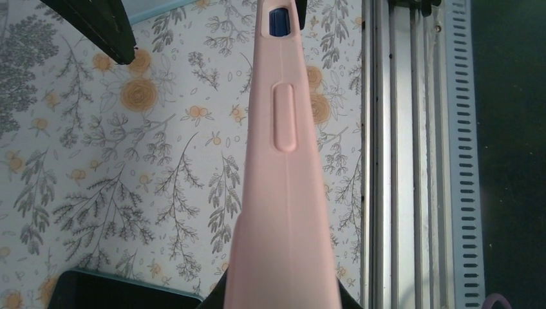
Q: The spot at (x=51, y=275) and the spot at (x=416, y=262): which one is nearer to the camera?
A: spot at (x=51, y=275)
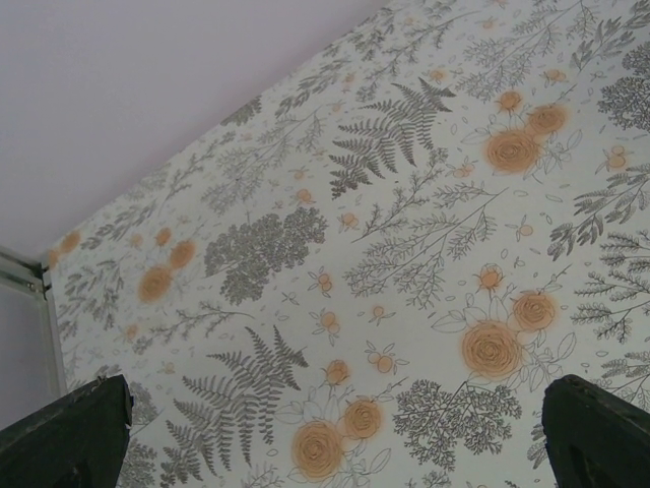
Q: The spot at (x=453, y=310) and the spot at (x=245, y=275): which one is nearer to the camera?
A: spot at (x=453, y=310)
